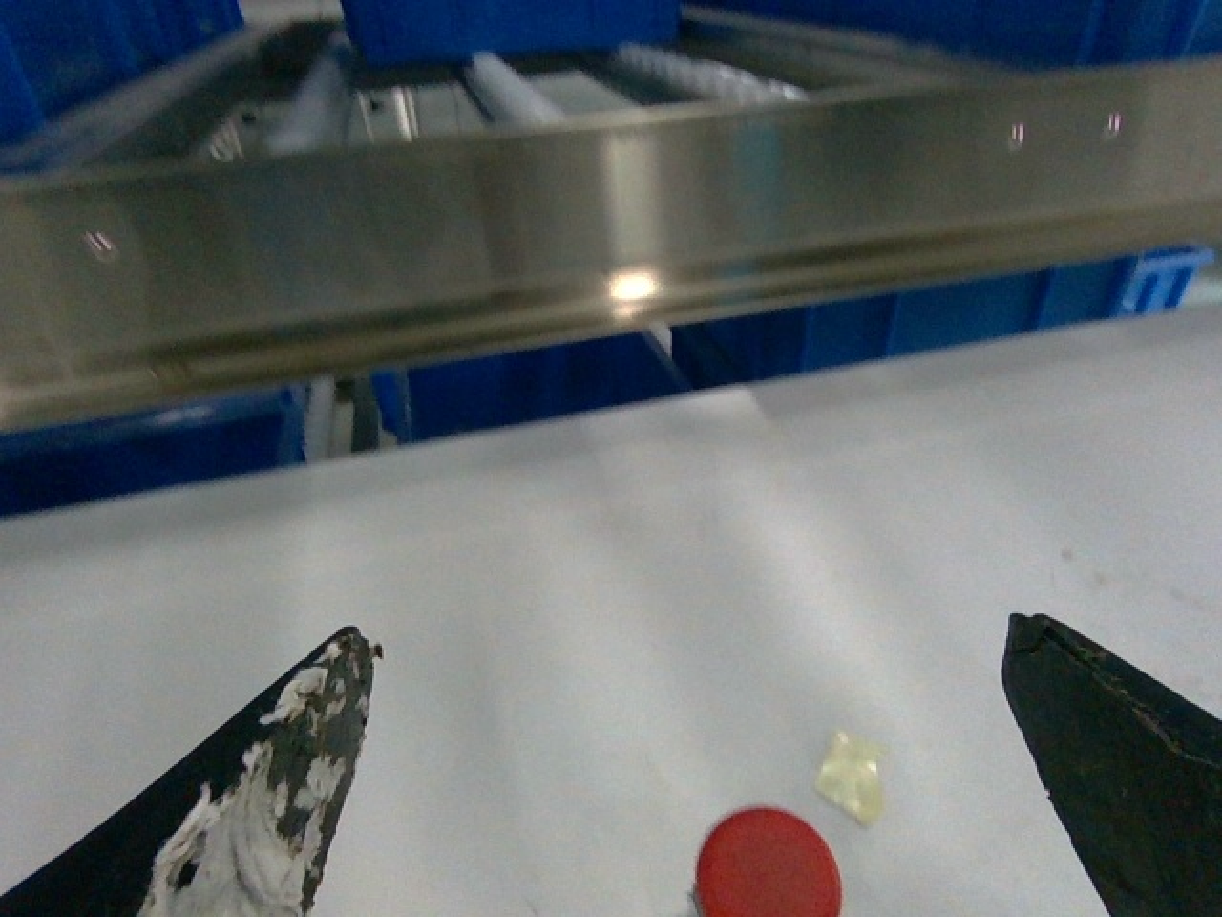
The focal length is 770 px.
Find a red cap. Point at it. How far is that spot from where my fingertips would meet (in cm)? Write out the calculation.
Where the fingertips would meet: at (695, 650), depth ≈ 10.0 cm
Red cap: at (766, 864), depth ≈ 20.2 cm
Forward = object depth − fingertip depth = 20.2 − 10.0 = 10.2 cm
Right of the fingertips ≈ 2.8 cm
Down from the fingertips ≈ 8.0 cm
Total distance = √(forward² + right² + down²) = √(10.2² + 2.8² + 8.0²) = 13.3 cm
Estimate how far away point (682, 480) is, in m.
0.42
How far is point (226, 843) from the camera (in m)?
0.07
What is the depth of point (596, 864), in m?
0.28
